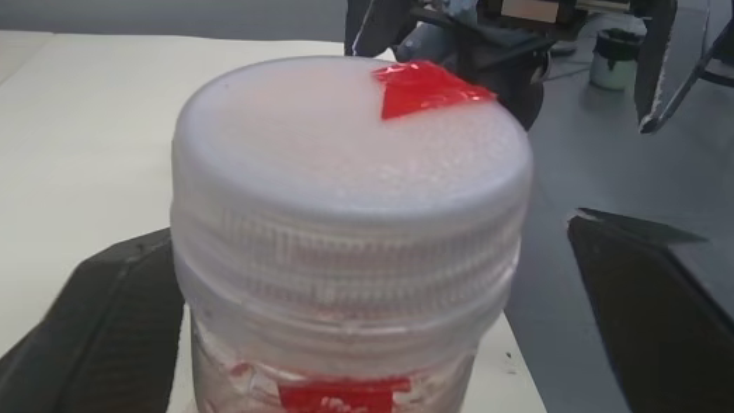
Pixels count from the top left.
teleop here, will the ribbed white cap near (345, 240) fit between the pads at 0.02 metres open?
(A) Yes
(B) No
B
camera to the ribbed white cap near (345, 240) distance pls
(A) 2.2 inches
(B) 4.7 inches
A
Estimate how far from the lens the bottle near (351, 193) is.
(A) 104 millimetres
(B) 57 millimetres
B
